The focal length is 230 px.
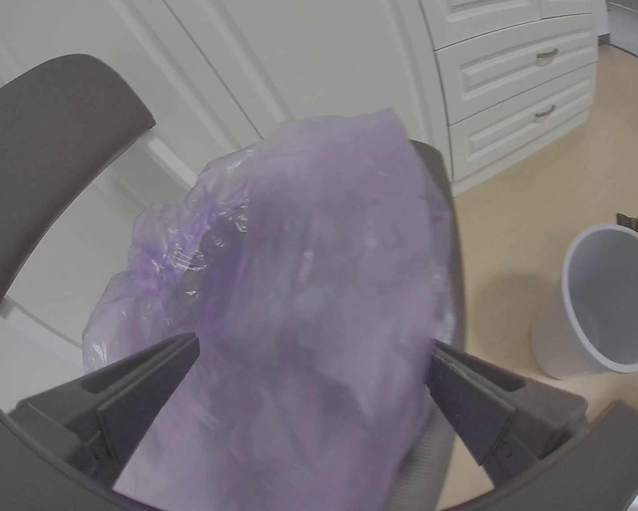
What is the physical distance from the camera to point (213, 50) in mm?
267

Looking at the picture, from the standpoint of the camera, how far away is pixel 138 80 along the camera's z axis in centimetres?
26.2

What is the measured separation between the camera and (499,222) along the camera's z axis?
1.813ft

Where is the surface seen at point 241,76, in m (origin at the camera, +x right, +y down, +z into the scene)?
(-0.132, -0.308, 0.312)

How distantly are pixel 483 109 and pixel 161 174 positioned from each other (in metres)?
0.79

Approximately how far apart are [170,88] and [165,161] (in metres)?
0.14

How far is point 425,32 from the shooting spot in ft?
0.97

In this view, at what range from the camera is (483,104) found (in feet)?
1.39

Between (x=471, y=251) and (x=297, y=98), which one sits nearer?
(x=297, y=98)

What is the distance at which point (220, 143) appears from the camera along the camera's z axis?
1.302ft

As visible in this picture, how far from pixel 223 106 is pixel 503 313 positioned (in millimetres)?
726

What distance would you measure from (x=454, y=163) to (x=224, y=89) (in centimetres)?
58.7

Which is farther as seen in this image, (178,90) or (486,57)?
(486,57)

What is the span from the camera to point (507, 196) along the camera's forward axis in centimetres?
57.5

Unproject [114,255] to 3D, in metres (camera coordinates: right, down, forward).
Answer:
(-0.631, 0.019, 0.559)

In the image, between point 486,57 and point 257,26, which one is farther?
point 486,57

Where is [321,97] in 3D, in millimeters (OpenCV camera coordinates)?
(9, -295, 371)

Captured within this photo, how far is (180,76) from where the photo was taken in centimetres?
28.3

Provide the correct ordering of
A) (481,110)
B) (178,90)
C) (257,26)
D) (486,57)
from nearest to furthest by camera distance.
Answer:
(257,26) < (178,90) < (486,57) < (481,110)

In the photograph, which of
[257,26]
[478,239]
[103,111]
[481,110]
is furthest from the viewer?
[478,239]

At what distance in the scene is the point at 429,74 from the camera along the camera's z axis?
0.36 meters

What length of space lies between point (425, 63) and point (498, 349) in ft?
2.00

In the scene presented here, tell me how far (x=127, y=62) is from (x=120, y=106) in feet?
0.39
